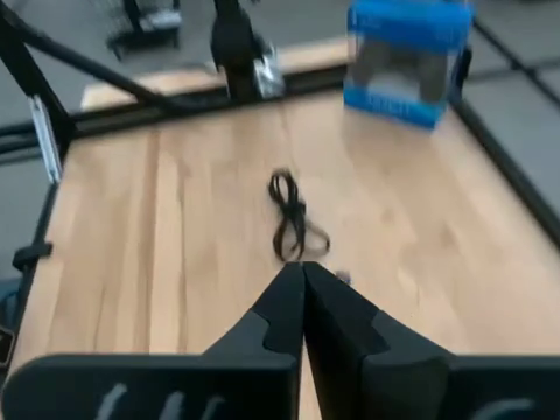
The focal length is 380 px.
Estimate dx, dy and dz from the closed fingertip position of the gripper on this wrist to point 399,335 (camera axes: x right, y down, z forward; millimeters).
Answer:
(15, 2, -44)

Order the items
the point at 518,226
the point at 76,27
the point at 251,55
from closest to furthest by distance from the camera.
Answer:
the point at 518,226 < the point at 251,55 < the point at 76,27

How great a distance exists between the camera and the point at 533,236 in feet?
1.678

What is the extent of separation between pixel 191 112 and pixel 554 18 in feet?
8.088

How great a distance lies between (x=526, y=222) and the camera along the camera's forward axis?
1.725 ft

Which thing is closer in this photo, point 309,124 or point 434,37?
point 434,37

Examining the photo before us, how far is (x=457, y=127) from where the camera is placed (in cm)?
64.8

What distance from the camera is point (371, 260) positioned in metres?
0.510

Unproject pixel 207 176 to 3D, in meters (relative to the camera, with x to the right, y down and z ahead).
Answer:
(-0.123, -0.056, 0.633)

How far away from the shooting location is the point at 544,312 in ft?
1.479

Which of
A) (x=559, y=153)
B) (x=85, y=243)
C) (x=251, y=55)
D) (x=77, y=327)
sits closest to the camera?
(x=77, y=327)

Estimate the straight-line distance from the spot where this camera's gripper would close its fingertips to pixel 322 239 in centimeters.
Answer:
43.2

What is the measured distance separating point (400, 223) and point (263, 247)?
19.7 centimetres

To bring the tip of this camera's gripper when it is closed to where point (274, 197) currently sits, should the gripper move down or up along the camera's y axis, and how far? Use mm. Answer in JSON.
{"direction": "up", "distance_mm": 38}

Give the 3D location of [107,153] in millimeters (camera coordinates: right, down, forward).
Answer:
(-322, -106, 693)

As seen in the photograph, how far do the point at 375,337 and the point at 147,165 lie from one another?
657 millimetres

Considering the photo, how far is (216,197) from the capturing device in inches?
23.69

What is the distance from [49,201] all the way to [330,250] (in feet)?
1.582

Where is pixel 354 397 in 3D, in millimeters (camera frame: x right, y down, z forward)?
(12, 31, 63)

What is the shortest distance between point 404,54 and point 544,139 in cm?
148.0

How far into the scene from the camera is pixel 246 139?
2.230ft

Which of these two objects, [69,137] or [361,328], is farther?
[69,137]

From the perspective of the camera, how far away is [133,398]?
36 mm

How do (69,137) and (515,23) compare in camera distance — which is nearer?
(69,137)

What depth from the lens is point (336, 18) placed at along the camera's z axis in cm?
238.9

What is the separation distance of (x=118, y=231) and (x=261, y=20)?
7.464ft

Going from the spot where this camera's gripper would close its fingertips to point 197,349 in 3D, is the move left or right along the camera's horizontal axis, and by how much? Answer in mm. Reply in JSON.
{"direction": "left", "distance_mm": 105}
